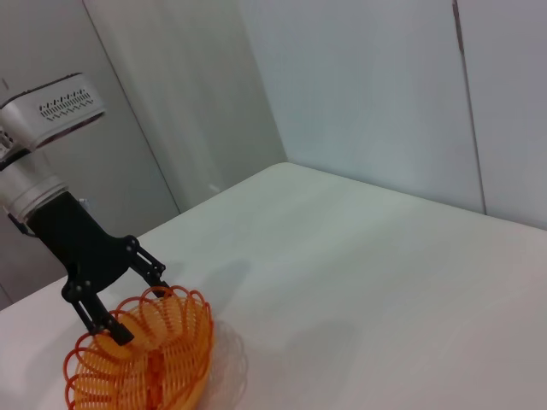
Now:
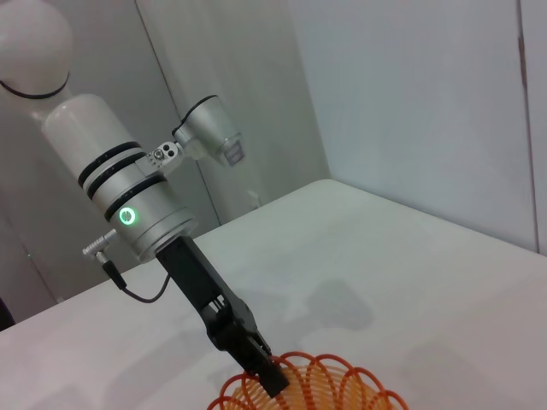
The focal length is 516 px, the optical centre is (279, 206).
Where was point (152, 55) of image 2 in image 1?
[101, 51]
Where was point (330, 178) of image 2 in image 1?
[286, 161]
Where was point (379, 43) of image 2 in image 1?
[323, 20]
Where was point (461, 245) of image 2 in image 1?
[412, 213]
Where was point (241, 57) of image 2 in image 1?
[192, 48]
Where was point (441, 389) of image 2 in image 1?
[396, 342]
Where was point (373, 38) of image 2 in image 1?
[317, 15]
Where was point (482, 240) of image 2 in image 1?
[431, 206]
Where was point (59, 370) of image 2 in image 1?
[18, 361]
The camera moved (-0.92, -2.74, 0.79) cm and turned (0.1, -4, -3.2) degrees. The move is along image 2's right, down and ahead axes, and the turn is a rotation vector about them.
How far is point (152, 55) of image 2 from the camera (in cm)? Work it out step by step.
Same point in image 1: (101, 51)
Lens distortion: small
With the camera's turn undone = (101, 51) rotated by (-0.1, 4, 3.2) degrees = (149, 47)
Disparity in y = 47 - 55 = -8 px, too small to triangulate
Depth ≈ 161.8 cm
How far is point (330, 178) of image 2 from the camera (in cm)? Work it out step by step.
Same point in image 1: (286, 161)
Lens distortion: small
With the camera's turn undone = (286, 161) rotated by (-0.1, 4, 3.2) degrees = (325, 163)
Disparity in y = 163 - 178 = -15 px
Pixels from centre = 163 - 206 = -43 px
Depth = (focal length * move down - pixels from centre * move ahead) / disparity = (516 * (-2.74) - (-43) * 0.79) / (-15) = (-1413.84 - (-33.97)) / (-15) = -1379.87 / (-15) = 92.0 cm
